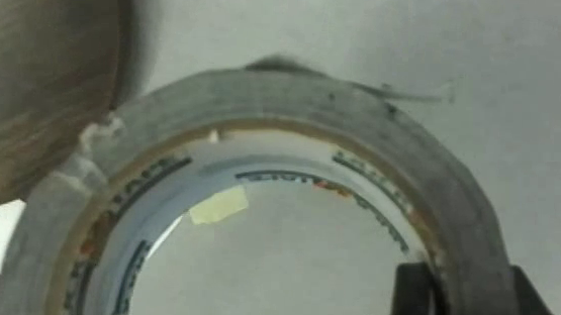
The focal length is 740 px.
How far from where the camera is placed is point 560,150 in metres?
0.25

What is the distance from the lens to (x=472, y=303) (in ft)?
0.46

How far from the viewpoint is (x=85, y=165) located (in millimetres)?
153

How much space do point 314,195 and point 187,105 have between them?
0.13 m

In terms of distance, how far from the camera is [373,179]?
151mm

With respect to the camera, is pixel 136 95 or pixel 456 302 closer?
pixel 456 302

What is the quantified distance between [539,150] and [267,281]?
118 mm

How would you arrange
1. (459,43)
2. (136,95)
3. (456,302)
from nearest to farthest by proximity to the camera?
(456,302), (459,43), (136,95)

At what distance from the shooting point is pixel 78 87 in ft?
0.83

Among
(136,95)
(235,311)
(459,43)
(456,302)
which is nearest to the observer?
(456,302)

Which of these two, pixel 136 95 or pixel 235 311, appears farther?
pixel 235 311

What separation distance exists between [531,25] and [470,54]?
0.02 meters

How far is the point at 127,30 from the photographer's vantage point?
0.26m

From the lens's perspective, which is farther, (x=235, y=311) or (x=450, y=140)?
(x=235, y=311)

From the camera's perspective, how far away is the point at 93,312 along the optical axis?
0.16 m

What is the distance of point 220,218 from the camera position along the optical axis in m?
0.29

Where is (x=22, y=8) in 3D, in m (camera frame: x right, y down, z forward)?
(-0.081, -0.047, 0.244)

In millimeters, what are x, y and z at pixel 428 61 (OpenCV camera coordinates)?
(49, -32, 247)

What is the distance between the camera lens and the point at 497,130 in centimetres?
25.5

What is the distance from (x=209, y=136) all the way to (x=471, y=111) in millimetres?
130

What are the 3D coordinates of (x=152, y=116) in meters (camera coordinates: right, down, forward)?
(-0.026, -0.008, 0.153)

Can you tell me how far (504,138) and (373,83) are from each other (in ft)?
0.16

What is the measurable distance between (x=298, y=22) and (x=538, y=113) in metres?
0.09
